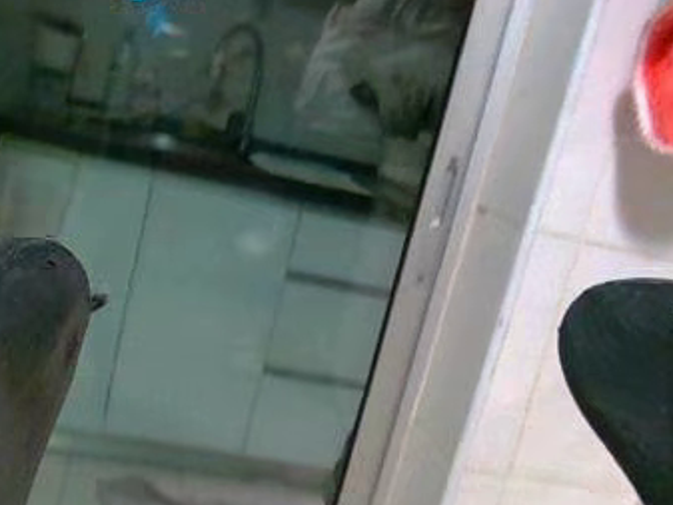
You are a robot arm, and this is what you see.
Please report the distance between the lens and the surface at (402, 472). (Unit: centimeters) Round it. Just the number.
94
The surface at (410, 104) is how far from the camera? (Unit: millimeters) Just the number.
962
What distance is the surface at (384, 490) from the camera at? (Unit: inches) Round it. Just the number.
37
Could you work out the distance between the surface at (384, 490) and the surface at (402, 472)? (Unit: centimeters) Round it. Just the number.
3
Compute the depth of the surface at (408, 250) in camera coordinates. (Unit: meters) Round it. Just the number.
0.95
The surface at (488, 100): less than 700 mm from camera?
No.
